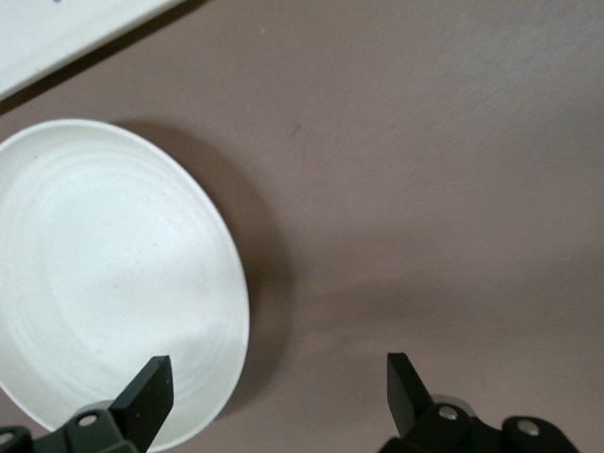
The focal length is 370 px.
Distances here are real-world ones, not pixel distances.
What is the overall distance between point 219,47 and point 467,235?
158 mm

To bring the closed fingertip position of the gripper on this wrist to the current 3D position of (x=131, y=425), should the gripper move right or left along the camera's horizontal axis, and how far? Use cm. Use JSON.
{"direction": "left", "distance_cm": 4.4}

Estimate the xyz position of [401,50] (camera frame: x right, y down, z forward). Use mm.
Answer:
(45, -83, 169)

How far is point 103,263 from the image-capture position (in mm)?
230

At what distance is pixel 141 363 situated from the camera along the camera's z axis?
238mm

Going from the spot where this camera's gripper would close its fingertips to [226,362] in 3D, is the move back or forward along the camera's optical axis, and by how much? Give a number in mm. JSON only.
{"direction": "forward", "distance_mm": 45}

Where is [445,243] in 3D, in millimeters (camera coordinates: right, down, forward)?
(70, 7, 180)

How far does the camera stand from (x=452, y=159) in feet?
0.565

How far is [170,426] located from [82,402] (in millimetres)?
74

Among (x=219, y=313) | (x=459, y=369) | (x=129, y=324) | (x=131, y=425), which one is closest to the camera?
(x=131, y=425)

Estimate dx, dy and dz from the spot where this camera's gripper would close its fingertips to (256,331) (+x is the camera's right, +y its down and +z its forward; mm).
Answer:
(-17, 1, 50)

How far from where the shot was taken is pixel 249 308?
0.697 feet

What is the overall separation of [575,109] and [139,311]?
256mm

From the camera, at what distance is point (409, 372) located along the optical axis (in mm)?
129

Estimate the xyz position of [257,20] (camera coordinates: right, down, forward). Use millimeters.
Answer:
(-24, -104, 182)

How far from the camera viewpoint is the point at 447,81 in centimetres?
16.7

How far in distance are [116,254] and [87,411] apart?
13.5cm

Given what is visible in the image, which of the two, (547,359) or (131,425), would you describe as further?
(547,359)

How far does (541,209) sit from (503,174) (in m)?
0.023

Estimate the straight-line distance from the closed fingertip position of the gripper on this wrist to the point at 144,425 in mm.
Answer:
60

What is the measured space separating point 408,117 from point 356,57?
3.8 centimetres

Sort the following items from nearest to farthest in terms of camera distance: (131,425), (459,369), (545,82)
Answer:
(131,425)
(545,82)
(459,369)

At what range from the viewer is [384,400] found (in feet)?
0.664

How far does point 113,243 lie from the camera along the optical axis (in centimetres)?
22.4

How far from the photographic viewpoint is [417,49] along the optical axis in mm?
168

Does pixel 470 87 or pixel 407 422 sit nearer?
pixel 407 422

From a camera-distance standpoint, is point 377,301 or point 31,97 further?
point 31,97
